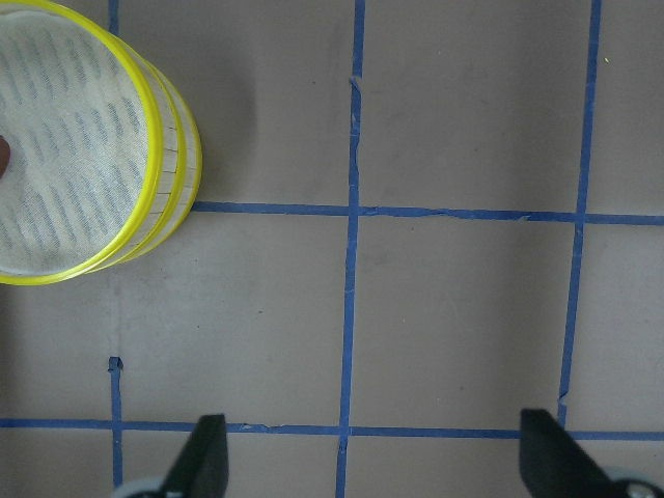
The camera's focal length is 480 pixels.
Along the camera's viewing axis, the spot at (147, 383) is 51.0cm out.
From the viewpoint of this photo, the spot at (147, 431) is 51.7cm away.
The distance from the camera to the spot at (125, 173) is 39.7cm.
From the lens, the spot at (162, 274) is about 49.8cm away.
